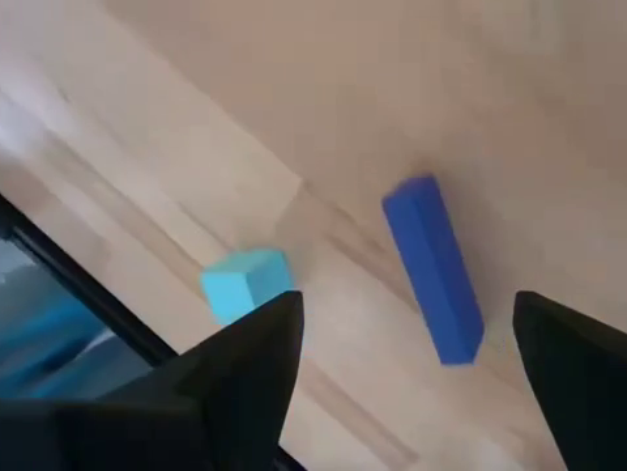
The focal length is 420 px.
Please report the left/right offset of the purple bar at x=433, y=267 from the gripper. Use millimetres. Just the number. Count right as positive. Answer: 10
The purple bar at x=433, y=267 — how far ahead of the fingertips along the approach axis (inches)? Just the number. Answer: 1.8
